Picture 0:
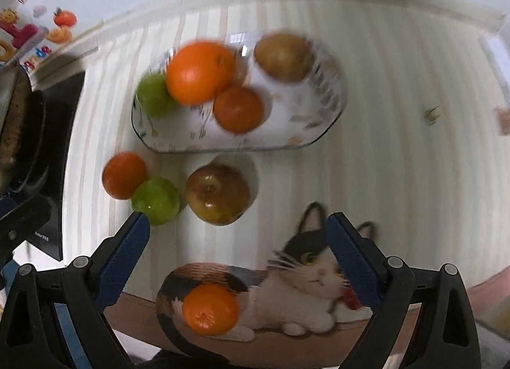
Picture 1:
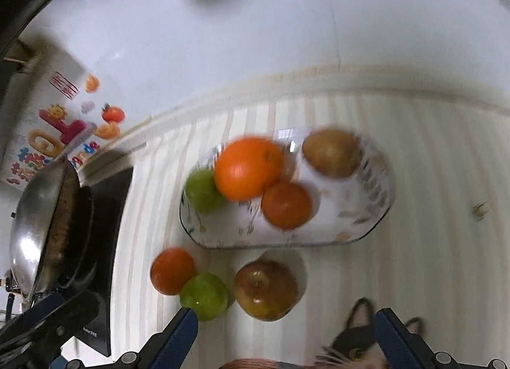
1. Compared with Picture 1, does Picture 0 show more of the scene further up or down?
down
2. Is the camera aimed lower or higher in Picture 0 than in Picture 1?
lower
